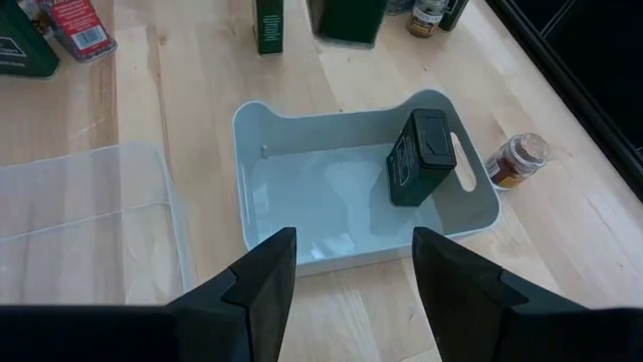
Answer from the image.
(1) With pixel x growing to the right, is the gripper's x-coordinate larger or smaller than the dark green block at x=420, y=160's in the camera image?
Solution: Smaller
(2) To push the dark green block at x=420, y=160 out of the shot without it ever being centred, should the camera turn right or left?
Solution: Left
